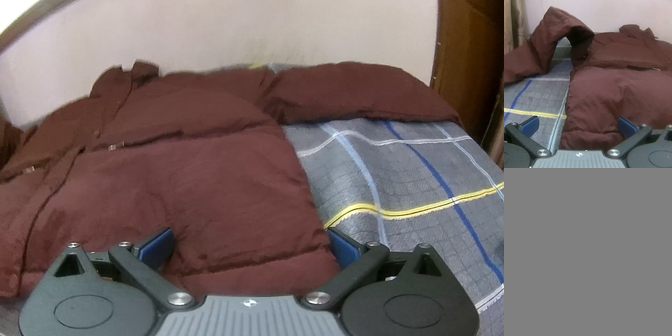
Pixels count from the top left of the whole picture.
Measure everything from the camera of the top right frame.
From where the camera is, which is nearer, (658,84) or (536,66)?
(658,84)

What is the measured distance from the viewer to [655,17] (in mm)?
532

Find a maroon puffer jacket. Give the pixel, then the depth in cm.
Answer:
(621, 90), 17.4 cm

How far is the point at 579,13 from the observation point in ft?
1.925

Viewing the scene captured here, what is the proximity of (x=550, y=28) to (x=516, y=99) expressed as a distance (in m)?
0.191

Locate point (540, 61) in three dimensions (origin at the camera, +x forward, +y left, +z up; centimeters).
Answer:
(29.7, 12.2, 5.9)

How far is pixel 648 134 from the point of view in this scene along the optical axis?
0.079 metres

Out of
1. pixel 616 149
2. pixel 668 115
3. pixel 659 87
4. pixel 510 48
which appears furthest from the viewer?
pixel 510 48

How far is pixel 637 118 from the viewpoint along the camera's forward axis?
0.142 metres

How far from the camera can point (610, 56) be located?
0.304m

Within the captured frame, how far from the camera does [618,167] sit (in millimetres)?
47

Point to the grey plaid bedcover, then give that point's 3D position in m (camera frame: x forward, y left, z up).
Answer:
[523,97], at (0.239, 0.140, -0.028)

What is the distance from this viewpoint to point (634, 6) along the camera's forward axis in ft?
1.717

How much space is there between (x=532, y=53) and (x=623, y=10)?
1.702 ft

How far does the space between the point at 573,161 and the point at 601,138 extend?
79 millimetres

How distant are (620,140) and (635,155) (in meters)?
0.075

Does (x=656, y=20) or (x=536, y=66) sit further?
(x=656, y=20)

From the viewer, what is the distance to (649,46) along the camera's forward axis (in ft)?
1.396

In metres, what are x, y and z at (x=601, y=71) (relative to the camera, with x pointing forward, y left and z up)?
(0.240, -0.026, 0.026)
